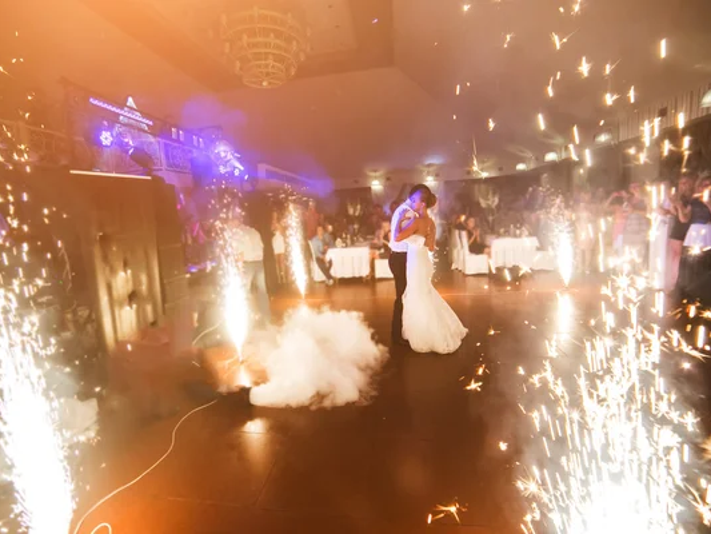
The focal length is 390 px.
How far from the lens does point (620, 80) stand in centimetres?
783

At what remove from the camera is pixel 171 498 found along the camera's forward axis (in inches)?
85.1

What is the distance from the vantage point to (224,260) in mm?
7919

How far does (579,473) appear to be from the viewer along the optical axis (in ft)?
7.40

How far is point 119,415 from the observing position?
10.2ft

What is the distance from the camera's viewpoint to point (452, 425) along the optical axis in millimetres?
2801

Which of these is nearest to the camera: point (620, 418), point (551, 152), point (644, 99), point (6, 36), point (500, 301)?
point (620, 418)

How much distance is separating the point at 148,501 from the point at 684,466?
305 cm

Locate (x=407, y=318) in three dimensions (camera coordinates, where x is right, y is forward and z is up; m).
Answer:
(0.60, 4.48, -0.59)

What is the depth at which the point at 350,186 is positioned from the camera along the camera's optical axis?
18421 millimetres

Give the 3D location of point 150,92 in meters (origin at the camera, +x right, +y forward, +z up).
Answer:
(-4.49, 8.32, 3.80)

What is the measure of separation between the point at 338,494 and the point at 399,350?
2.40 meters

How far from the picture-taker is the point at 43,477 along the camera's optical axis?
236 cm

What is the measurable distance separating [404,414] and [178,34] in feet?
23.6

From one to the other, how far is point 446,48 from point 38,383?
7786 mm

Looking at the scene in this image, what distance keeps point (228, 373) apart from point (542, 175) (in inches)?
614

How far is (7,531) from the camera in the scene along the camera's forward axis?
2023 mm

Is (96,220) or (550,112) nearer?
(96,220)

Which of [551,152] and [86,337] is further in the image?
[551,152]

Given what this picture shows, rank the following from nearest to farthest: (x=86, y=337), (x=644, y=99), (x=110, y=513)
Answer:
(x=110, y=513) → (x=86, y=337) → (x=644, y=99)

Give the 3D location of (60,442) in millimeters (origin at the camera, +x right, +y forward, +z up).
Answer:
(-2138, 2743, -1271)

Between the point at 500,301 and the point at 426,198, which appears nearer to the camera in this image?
the point at 426,198

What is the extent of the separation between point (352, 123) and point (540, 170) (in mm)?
8245
